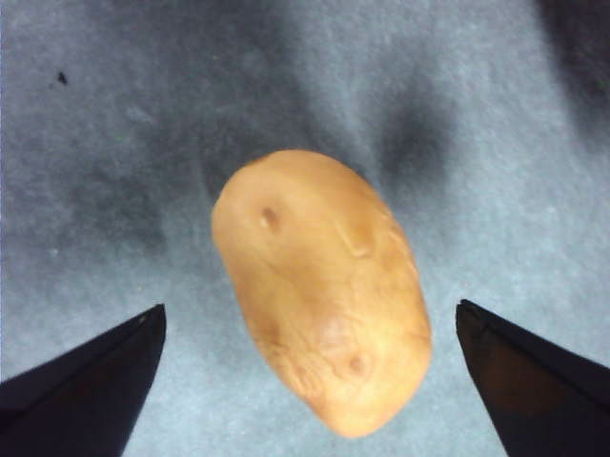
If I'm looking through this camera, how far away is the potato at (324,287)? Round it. The potato at (324,287) is at a depth of 5 in.
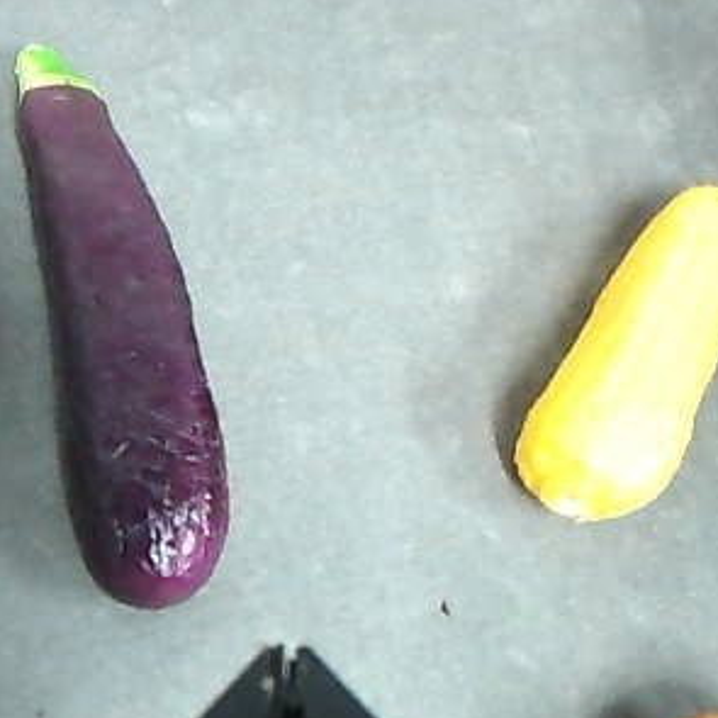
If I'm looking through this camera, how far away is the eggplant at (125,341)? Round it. The eggplant at (125,341) is at a depth of 11 in.
